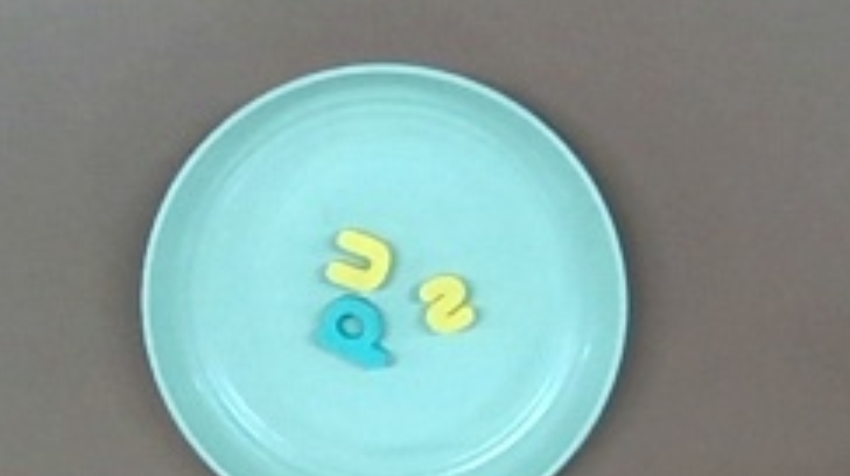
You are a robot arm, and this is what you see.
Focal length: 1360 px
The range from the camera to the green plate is 57.7 cm.
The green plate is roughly 20.0 cm across.
